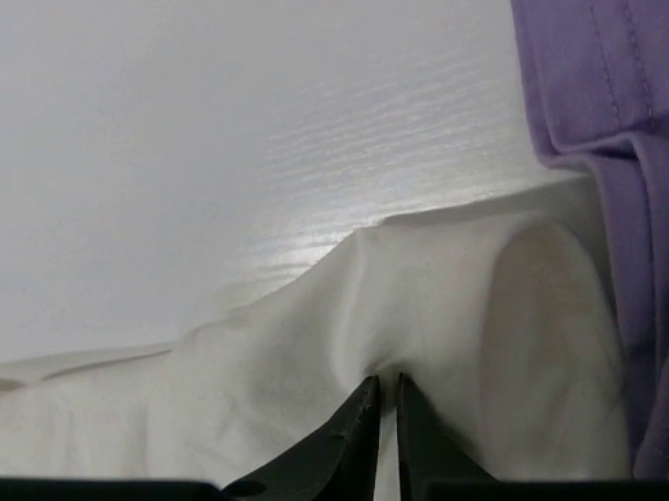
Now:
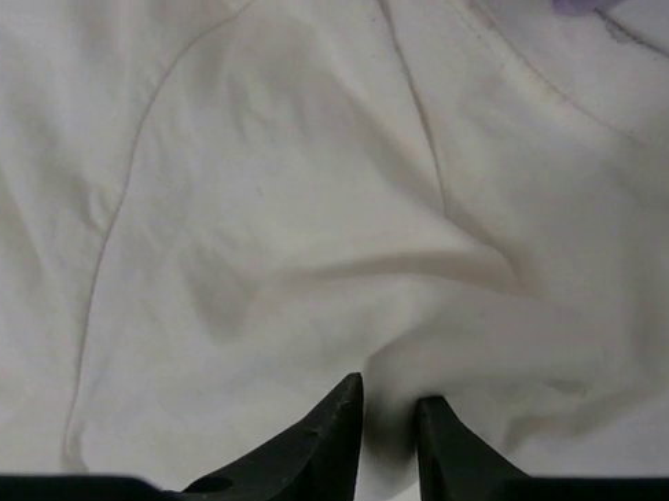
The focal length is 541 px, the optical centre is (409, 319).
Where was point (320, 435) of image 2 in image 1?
on the gripper
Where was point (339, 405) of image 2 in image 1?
on the gripper
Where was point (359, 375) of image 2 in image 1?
moved
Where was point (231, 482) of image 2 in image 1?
on the gripper
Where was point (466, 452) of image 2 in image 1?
on the gripper
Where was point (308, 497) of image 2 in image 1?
on the gripper
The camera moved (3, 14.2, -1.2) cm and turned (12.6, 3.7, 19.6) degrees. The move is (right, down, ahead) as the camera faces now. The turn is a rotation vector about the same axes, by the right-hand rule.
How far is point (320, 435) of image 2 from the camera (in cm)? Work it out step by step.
Same point in image 1: it moves with the camera, so can't triangulate
Depth by eye ≈ 10.1 cm
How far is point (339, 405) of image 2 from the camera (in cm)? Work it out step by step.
Same point in image 1: it moves with the camera, so can't triangulate
Depth by eye ≈ 12.4 cm
